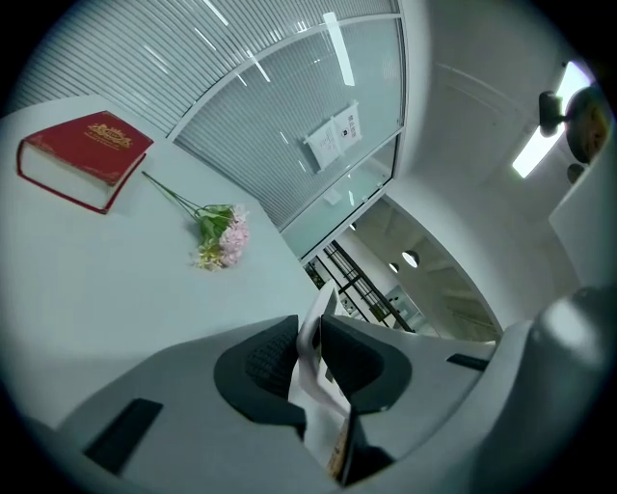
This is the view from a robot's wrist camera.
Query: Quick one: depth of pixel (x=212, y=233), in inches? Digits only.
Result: 9.8
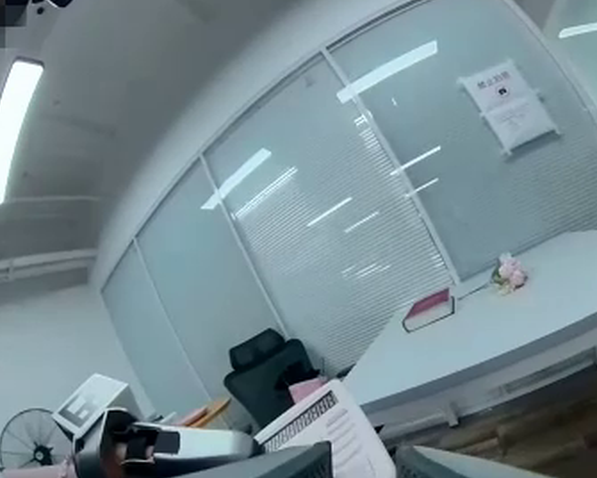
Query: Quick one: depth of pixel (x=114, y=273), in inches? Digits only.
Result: 112.7
